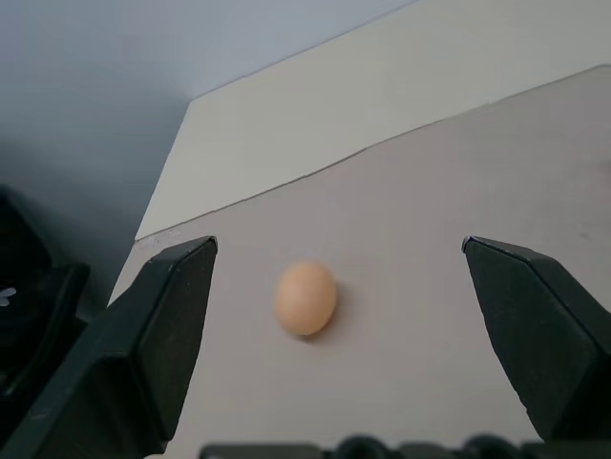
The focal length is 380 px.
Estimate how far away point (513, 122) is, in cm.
31.6
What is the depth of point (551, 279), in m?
0.072
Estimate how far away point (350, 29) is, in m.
0.658
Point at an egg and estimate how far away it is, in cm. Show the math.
Location: (305, 297)
Edge pixels: (280, 324), (332, 272)
Apparent size = √((332 − 280)² + (324 − 272)²) = 74 px
Actual size ≈ 4.7 cm
Depth = focal length × actual size / apparent size = 380 × 4.7 / 74 = 24.1 cm
